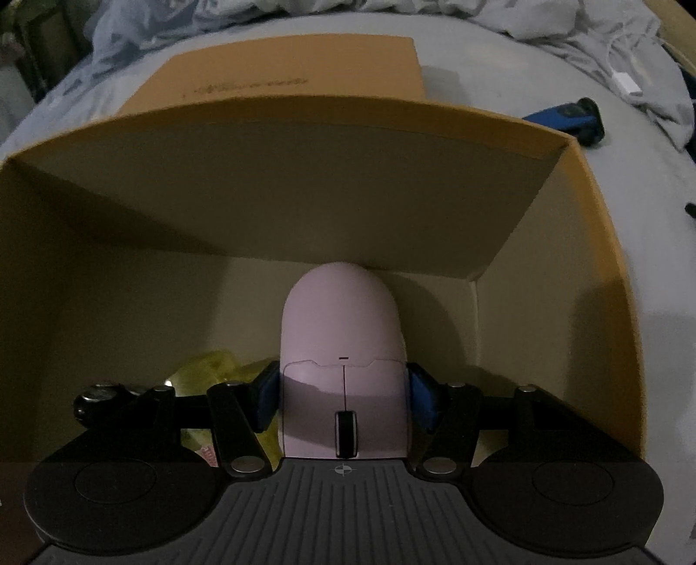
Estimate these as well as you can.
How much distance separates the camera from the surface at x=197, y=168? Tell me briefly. Close to 13.0 centimeters.
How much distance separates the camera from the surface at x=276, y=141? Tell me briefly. Roughly 11.6 centimeters.
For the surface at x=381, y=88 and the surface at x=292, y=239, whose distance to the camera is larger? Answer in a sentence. The surface at x=381, y=88 sits farther back.
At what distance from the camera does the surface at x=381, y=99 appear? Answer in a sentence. I'd estimate 9.4 centimeters.
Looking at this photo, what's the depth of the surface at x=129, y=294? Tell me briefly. About 18.7 centimeters from the camera.
